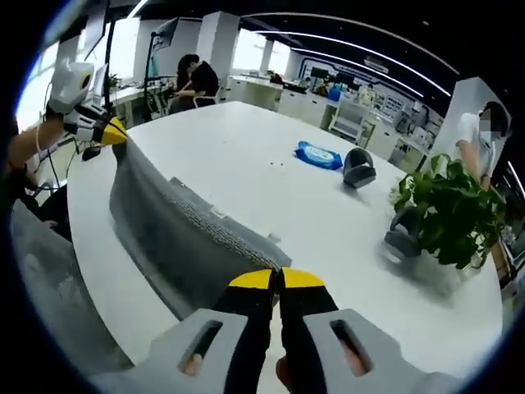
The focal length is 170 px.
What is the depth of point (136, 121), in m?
2.035
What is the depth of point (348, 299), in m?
0.246
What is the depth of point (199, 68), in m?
1.642
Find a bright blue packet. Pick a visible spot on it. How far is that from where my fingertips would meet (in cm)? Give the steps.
Where the fingertips would meet: pixel (286, 262), depth ~ 12.8 cm
Bright blue packet: pixel (321, 158), depth ~ 59.4 cm
Ahead = object depth - fingertip depth = 59.4 - 12.8 = 46.6 cm
Right of the fingertips ~ 16.8 cm
Down from the fingertips ~ -17.6 cm
Total distance = sqrt(ahead**2 + right**2 + down**2) = sqrt(46.6**2 + 16.8**2 + (-17.6)**2) = 52.6 cm
